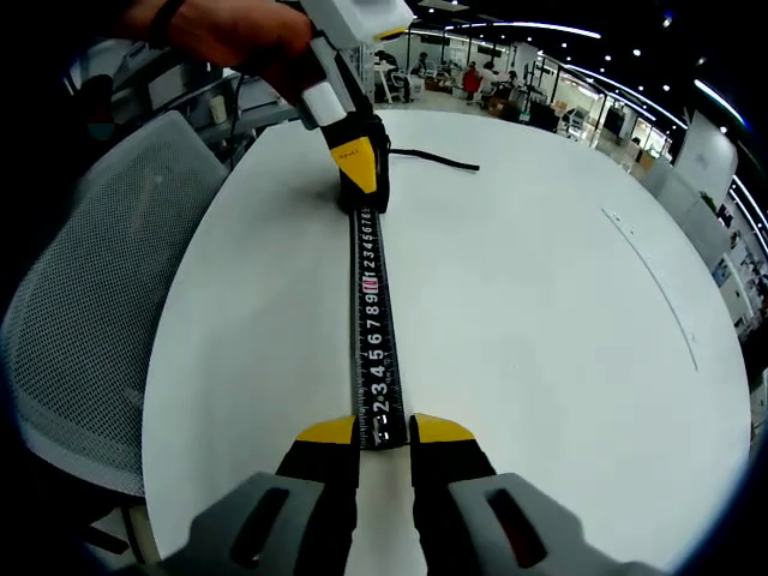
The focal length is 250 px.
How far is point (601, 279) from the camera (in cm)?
19.8
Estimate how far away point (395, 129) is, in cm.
40.1
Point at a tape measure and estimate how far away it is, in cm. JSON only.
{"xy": [382, 420], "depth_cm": 11.4}
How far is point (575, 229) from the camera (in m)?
0.244
